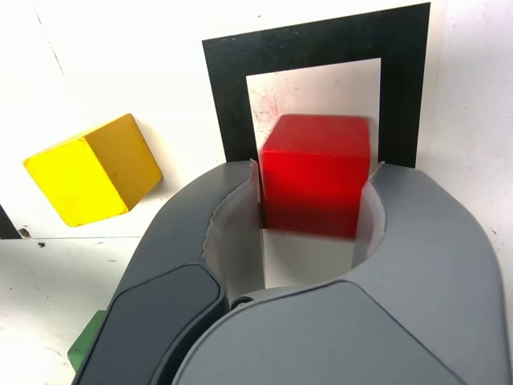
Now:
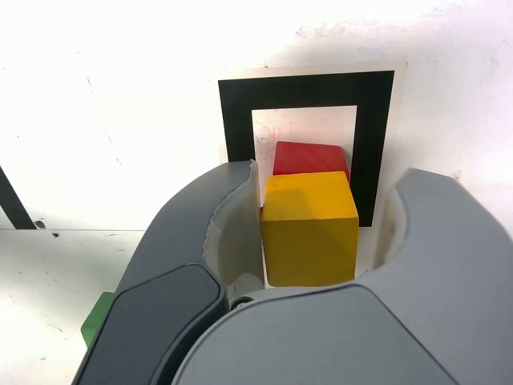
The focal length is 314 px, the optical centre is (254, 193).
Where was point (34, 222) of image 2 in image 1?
[19, 230]
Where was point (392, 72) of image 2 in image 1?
[427, 5]
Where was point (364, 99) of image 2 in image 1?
[390, 48]
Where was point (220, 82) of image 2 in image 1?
[204, 42]
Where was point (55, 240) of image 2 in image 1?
[42, 250]
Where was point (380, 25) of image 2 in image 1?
out of view
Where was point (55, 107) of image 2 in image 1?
[24, 92]
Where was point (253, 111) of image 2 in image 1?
[248, 78]
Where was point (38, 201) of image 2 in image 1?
[19, 206]
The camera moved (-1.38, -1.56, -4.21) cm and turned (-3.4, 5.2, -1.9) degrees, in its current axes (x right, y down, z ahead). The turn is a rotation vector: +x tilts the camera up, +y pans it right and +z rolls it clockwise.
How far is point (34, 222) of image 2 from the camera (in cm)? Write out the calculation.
Same point in image 1: (19, 230)
Lens distortion: small
With the camera's turn undone = (19, 230) rotated by (3.4, -5.2, 1.9) degrees = (-28, 204)
Parallax in x = -28 - 34 = -62 px
Pixels from centre = -28 - 254 = -282 px
Depth = (focal length × move right - pixels from centre × move ahead) / parallax = (314 × (-1.38) - (-282) × (-4.21)) / (-62) = (-433.32 - 1187.22) / (-62) = -1620.54 / (-62) = 26.1 cm
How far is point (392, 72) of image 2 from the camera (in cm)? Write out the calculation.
Same point in image 1: (427, 5)
Lens distortion: small
With the camera's turn undone = (427, 5) rotated by (3.4, -5.2, 1.9) degrees = (403, -6)
Parallax in y = -6 - 72 = -78 px
Pixels from centre = -6 - 193 = -199 px
Depth = (focal length × move down - pixels from centre × move ahead) / parallax = (314 × (-1.56) - (-199) × (-4.21)) / (-78) = (-489.84 - 837.79) / (-78) = -1327.63 / (-78) = 17.0 cm
